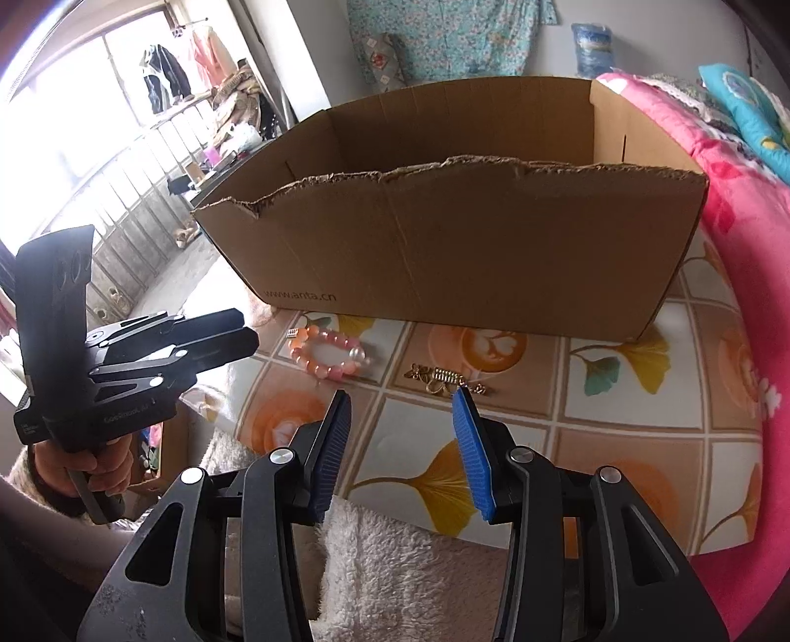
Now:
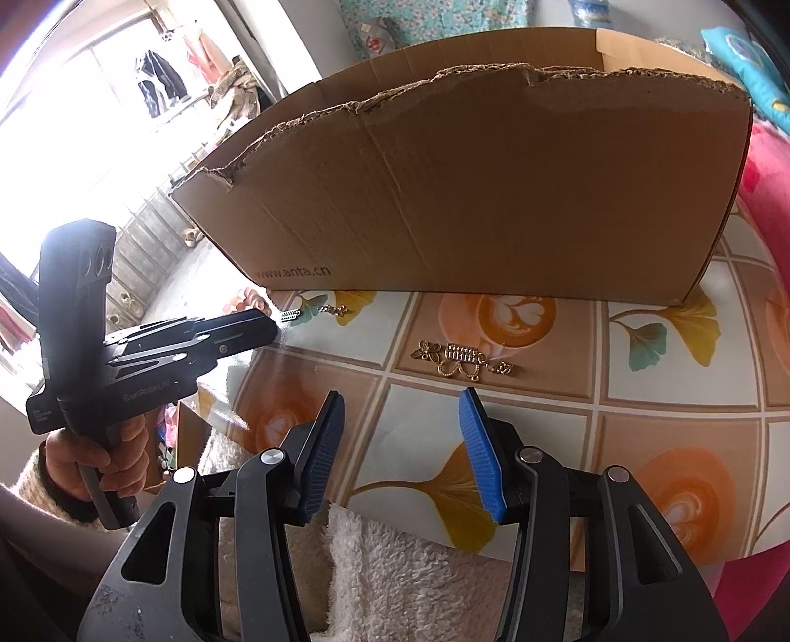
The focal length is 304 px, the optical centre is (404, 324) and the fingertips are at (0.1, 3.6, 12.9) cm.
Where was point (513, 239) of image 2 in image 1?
[495, 288]
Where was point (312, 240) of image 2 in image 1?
[324, 272]
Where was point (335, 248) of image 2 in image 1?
[342, 281]
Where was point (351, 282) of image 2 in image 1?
[353, 309]
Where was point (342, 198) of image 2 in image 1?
[356, 243]
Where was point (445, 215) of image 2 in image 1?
[441, 266]
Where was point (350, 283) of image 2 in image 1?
[353, 310]
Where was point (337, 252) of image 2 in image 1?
[345, 284]
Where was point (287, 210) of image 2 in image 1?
[306, 246]
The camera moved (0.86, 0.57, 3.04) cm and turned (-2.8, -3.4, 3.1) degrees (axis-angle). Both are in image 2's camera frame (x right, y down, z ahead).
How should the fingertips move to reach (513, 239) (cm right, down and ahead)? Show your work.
Same point in image 1: (495, 288)
Lens distortion: too large to triangulate
Estimated depth ≈ 11.5 cm
Right of the camera ≈ 4.5 cm
Down from the camera ≈ -3.5 cm
Offset = (right, down, depth) - fingertips = (4.5, -3.5, 11.5) - (0.1, 3.6, 12.9) = (4.4, -7.1, -1.4) cm
Is that point where the fingertips would close? no
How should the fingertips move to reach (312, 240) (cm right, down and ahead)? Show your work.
Same point in image 1: (324, 272)
Lens distortion: too large to triangulate
Estimated depth ≈ 15.4 cm
Right of the camera ≈ -4.9 cm
Down from the camera ≈ -4.5 cm
Offset = (right, down, depth) - fingertips = (-4.9, -4.5, 15.4) - (0.1, 3.6, 12.9) = (-5.0, -8.1, 2.5) cm
Is that point where the fingertips would close? no
